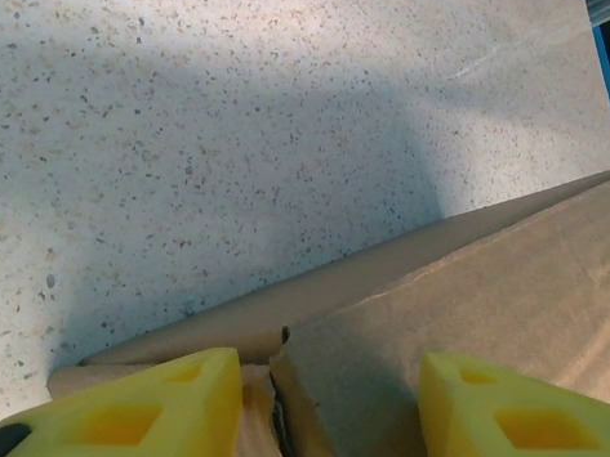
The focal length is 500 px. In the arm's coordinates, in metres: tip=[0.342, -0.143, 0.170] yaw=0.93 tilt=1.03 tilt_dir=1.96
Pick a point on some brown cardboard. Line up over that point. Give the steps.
Brown cardboard: at (562, 295)
Going straight down, the gripper lands at: (327, 375)
Error right in the image ~ 0.096 m
Error up in the image ~ 0.024 m
Image right, in the arm's axes = (cos(yaw), sin(yaw)) = (cos(0.93), sin(0.93)) = (0.598, 0.802)
Image up, in the arm's axes = (-sin(yaw), cos(yaw)) = (-0.802, 0.598)
Move = error right * image right + error up * image up = 0.096 * (0.598, 0.802) + 0.024 * (-0.802, 0.598) = (0.038, 0.091) m
Goal = tip + move = (0.342, -0.143) + (0.038, 0.091) = (0.380, -0.052) m
Distance to move = sqrt(0.038**2 + 0.091**2) = 0.099 m
Lined up to begin with (within 0.02 m)? 0.099 >= 0.02, so no
